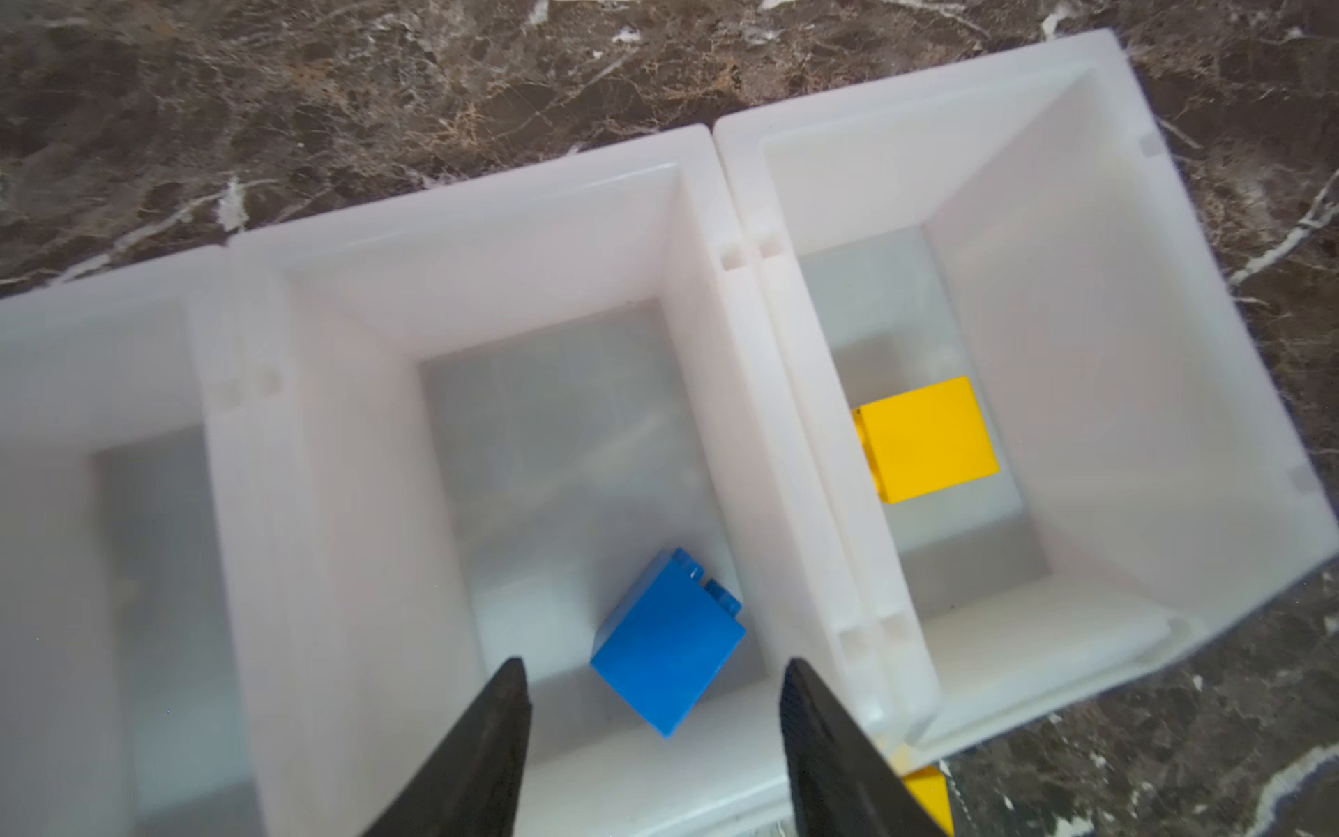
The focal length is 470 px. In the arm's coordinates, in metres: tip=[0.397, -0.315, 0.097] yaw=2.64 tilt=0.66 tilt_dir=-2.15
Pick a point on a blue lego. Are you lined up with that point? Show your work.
Blue lego: pixel (667, 637)
Where the gripper would land if lowered straight down: (638, 629)
Offset right in the picture ≈ 0.009 m
Offset up in the picture ≈ -0.002 m
Picture right, in the arm's axes = (cos(yaw), sin(yaw)) = (cos(2.64), sin(2.64)) = (-0.877, 0.481)
Picture up, in the arm's axes = (-sin(yaw), cos(yaw)) = (-0.481, -0.877)
Move = offset right × picture right + offset up × picture up = 0.009 × (-0.877, 0.481) + (-0.002) × (-0.481, -0.877) = (-0.007, 0.006) m
Goal = tip + move = (0.397, -0.315) + (-0.007, 0.006) = (0.390, -0.309) m
Distance to move = √((-0.007)² + 0.006²) = 0.009 m
Lined up (within 0.02 m)? 0.009 < 0.02, so yes
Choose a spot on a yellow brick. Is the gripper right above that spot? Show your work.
Yellow brick: pixel (923, 431)
Where the gripper would land if lowered straight down: (638, 629)
Offset right in the picture ≈ 0.094 m
Offset up in the picture ≈ 0.057 m
Picture right, in the arm's axes = (cos(yaw), sin(yaw)) = (cos(2.64), sin(2.64)) = (-0.877, 0.481)
Picture up, in the arm's axes = (-sin(yaw), cos(yaw)) = (-0.481, -0.877)
Move = offset right × picture right + offset up × picture up = 0.094 × (-0.877, 0.481) + 0.057 × (-0.481, -0.877) = (-0.110, -0.005) m
Goal = tip + move = (0.397, -0.315) + (-0.110, -0.005) = (0.287, -0.320) m
Distance to move = √((-0.110)² + (-0.005)²) = 0.110 m
Lined up (within 0.02 m)? 0.110 ≥ 0.02, so no
